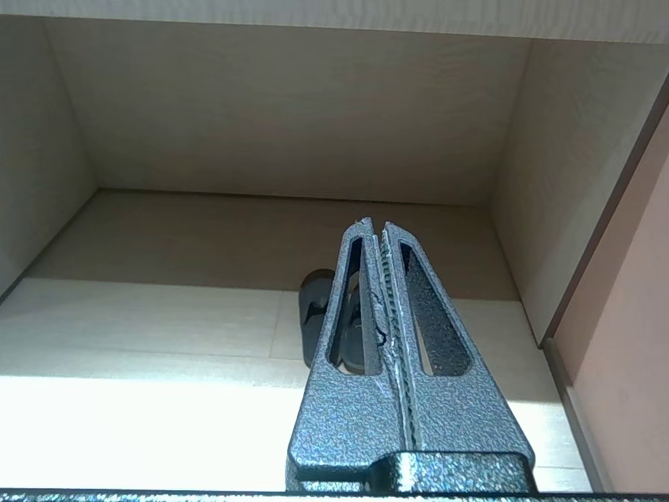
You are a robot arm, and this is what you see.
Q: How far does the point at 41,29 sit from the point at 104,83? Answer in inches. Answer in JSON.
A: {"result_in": 6.4}
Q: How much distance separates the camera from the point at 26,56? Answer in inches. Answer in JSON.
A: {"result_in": 40.1}
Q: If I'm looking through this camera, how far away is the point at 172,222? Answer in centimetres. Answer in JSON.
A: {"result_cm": 122.8}
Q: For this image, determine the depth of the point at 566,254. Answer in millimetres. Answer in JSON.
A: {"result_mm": 811}
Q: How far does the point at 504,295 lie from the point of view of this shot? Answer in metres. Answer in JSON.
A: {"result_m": 1.037}
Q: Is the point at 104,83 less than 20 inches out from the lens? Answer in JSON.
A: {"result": false}
